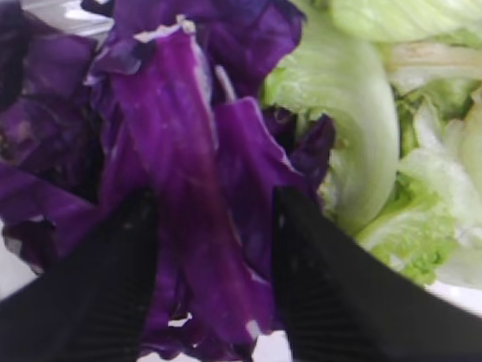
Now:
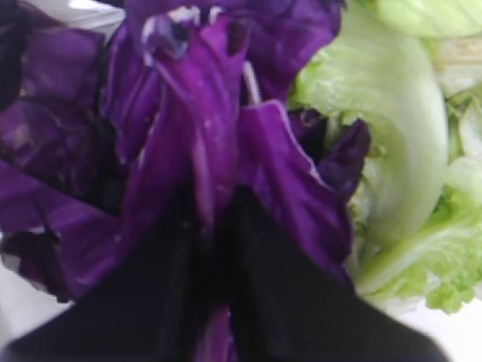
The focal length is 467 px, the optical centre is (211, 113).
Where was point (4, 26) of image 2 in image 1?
[9, 33]
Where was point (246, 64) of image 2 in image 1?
[219, 68]
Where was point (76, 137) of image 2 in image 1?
[72, 132]
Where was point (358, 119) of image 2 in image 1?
[323, 115]
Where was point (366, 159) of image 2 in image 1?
[332, 151]
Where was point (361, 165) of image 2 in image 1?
[327, 155]
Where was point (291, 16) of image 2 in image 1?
[258, 28]
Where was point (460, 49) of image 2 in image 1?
[410, 52]
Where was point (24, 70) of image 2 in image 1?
[25, 72]
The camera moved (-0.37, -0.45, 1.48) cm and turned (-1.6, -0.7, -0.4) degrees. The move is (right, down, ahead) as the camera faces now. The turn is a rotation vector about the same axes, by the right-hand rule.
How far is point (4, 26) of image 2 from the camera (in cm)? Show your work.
Match in image 1: (9, 33)
Lens distortion: small
Corrected for the turn = (9, 33) rotated by (1.6, 0.7, 0.4) degrees = (15, 19)
Parallax in x = 15 - 4 = 11 px
Pixels from centre = 15 - 211 = -196 px
Depth = (focal length * move right - pixels from centre * move ahead) / parallax = (467 * (-0.37) - (-196) * 1.48) / 11 = (-172.79 - (-290.08)) / 11 = 117.29 / 11 = 10.7 cm
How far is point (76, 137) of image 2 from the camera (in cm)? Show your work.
Match in image 1: (72, 132)
Lens distortion: small
Corrected for the turn = (72, 132) rotated by (1.6, 0.7, 0.4) degrees = (78, 118)
Parallax in y = 118 - 137 = -19 px
Pixels from centre = 118 - 113 = 5 px
Depth = (focal length * move down - pixels from centre * move ahead) / parallax = (467 * (-0.45) - 5 * 1.48) / (-19) = (-210.15 - 7.4) / (-19) = -217.55 / (-19) = 11.5 cm
